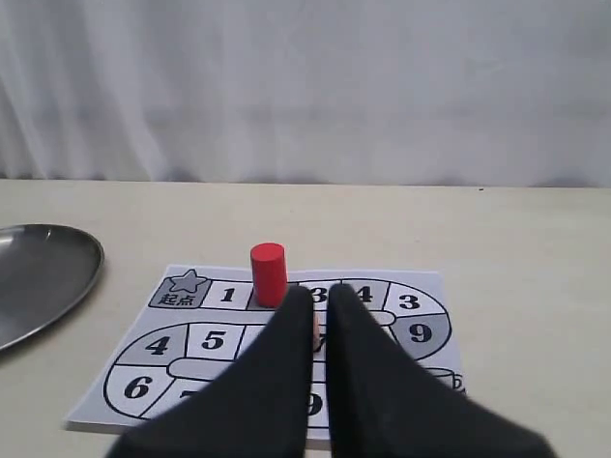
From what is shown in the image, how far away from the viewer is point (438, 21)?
0.592m

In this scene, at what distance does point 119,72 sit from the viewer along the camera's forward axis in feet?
2.225

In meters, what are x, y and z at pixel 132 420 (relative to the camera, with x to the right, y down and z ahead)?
(-0.127, 0.141, 0.361)

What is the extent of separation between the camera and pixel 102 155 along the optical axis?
75.4cm

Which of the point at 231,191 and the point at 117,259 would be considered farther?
the point at 231,191

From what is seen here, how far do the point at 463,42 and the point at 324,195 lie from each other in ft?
0.892

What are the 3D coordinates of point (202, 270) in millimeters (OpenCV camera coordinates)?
(-115, 46, 533)

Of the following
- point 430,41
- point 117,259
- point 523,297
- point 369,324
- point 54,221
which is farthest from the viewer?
point 54,221

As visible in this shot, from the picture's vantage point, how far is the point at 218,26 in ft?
2.059

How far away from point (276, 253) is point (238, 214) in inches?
8.08

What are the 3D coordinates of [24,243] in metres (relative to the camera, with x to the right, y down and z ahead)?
(-0.347, 0.017, 0.594)

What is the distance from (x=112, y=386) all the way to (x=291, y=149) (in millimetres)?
422

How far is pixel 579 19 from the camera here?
57.3 cm

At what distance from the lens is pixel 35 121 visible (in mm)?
737

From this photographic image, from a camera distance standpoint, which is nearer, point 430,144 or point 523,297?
point 523,297

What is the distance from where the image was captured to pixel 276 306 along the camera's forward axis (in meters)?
0.473

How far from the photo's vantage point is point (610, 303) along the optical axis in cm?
45.8

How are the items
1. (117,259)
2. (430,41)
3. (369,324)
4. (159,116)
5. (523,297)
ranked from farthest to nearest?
(159,116) > (430,41) > (117,259) > (523,297) > (369,324)

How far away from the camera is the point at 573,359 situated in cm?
39.9

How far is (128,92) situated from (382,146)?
0.379 metres

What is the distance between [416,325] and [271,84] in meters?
0.395

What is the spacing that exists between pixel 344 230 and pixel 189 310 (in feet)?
0.722

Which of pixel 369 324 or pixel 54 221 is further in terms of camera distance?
pixel 54 221
